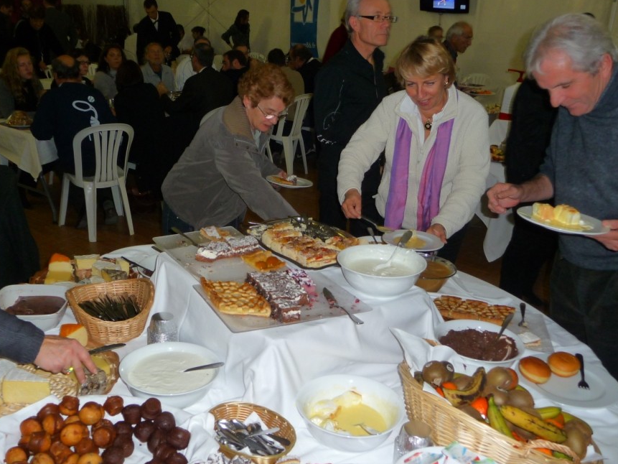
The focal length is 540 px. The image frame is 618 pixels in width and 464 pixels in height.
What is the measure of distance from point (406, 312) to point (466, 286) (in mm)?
641

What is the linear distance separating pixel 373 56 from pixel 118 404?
2.83 metres

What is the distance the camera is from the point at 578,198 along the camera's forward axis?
6.71 ft

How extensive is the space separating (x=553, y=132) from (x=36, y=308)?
205cm

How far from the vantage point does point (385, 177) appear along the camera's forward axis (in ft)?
8.57

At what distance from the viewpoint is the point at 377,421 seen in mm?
1459

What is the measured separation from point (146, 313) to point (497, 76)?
754cm

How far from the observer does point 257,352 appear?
4.92ft

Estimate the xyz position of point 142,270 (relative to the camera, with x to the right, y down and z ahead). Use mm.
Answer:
(-678, 156, 2195)

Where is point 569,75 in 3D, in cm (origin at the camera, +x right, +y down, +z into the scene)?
(86, -51, 182)

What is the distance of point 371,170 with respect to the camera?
3.39 metres

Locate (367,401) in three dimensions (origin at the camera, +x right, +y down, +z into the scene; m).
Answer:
(0.16, 0.47, 1.51)

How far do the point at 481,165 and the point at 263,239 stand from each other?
101 cm

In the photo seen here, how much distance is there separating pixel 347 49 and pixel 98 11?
1211 centimetres

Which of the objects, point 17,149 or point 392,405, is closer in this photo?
point 392,405

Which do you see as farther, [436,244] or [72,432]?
[436,244]

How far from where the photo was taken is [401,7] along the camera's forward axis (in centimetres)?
867

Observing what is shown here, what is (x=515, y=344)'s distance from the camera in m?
1.71

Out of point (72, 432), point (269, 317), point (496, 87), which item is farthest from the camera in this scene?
point (496, 87)

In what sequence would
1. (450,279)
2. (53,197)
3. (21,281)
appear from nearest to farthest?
1. (450,279)
2. (21,281)
3. (53,197)

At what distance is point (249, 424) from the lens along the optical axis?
139 centimetres

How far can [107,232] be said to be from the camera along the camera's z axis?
5.20 meters

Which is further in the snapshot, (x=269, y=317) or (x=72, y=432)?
(x=269, y=317)
